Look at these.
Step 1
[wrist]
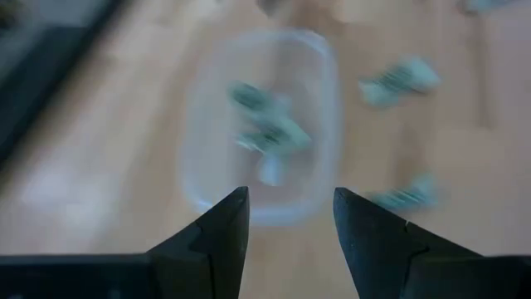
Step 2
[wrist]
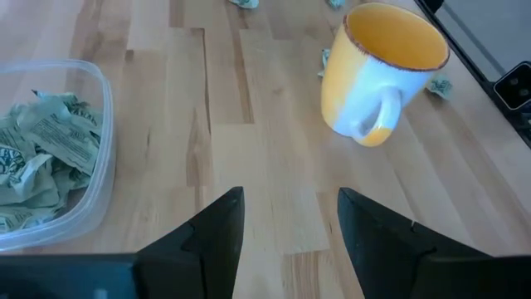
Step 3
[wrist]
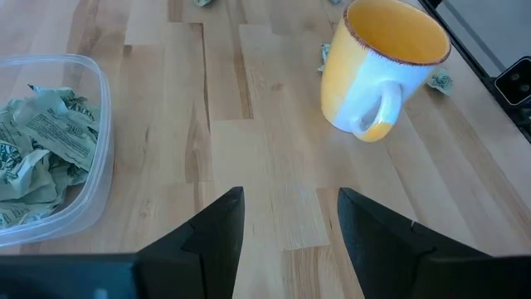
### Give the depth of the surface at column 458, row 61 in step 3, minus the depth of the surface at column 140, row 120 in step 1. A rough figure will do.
13 cm

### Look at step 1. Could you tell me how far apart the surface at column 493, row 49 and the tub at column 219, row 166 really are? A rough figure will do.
around 24 cm

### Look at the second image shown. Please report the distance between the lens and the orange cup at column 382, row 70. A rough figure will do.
around 19 cm

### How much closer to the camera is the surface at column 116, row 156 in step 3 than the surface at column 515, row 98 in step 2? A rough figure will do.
9 cm

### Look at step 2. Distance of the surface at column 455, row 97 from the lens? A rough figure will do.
around 34 cm

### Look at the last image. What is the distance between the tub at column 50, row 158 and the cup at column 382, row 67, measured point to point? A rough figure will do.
around 24 cm

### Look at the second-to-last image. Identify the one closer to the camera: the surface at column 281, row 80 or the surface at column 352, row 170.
the surface at column 352, row 170

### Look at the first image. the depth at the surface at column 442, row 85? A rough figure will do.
around 21 cm

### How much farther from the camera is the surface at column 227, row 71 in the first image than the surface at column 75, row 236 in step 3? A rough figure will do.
7 cm

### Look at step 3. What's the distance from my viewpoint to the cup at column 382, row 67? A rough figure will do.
around 19 cm

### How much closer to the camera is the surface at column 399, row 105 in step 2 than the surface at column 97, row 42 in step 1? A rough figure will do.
12 cm

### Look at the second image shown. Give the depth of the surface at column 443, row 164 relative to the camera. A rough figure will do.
around 28 cm

